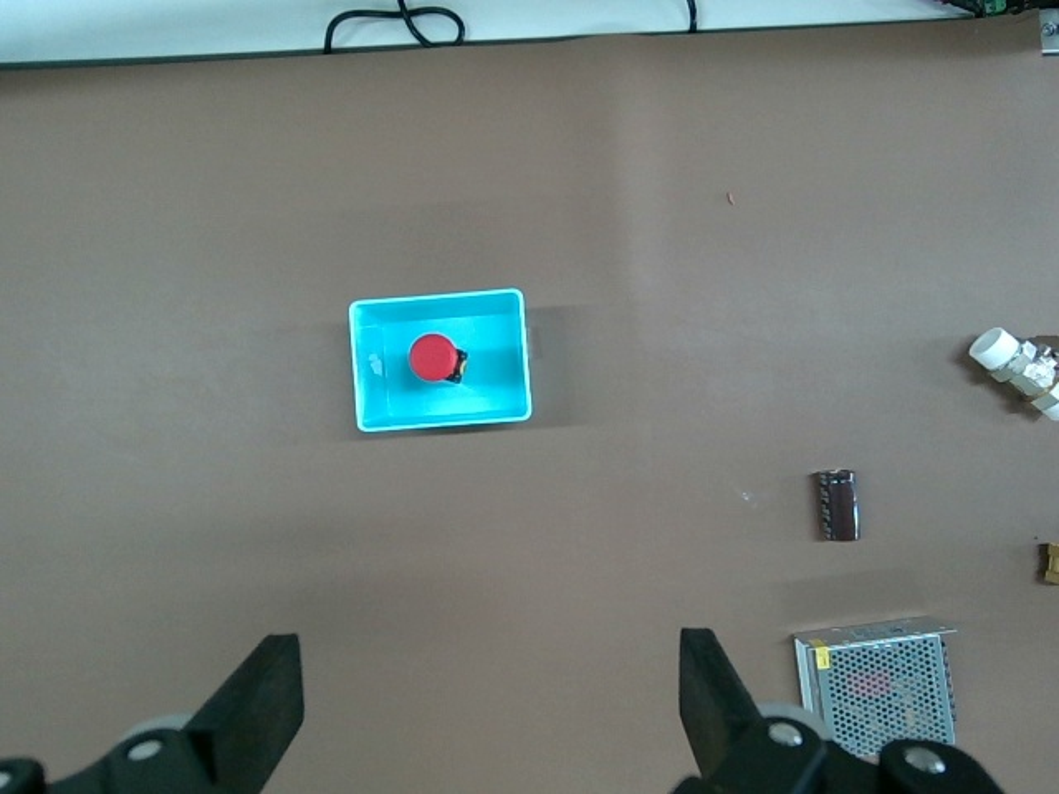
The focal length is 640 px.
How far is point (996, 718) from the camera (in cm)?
59.6
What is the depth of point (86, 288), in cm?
60.6
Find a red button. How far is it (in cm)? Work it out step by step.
Location: (432, 356)
Edge pixels: (409, 358), (457, 358)
Apparent span = 457 - 409 = 48 px
Physical span ≈ 3.9 cm
Distance from the camera = focal length * physical span / apparent span = 640 * 3.9 / 48 = 52.0 cm
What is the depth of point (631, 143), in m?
0.593
